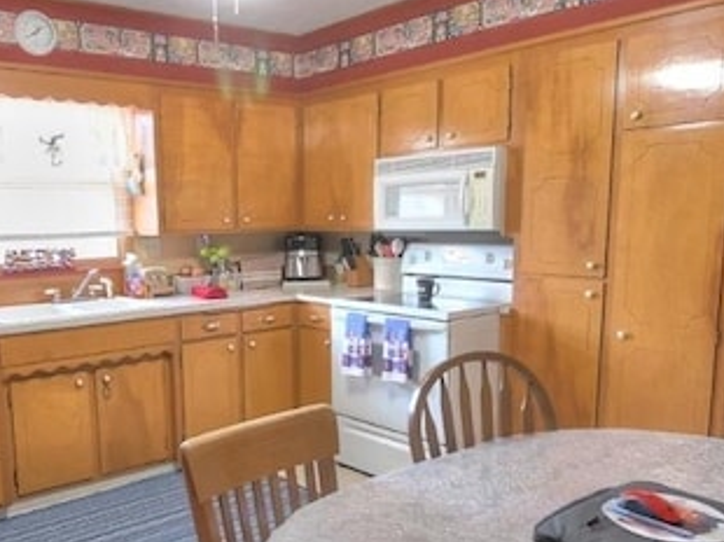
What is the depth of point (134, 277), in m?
4.012
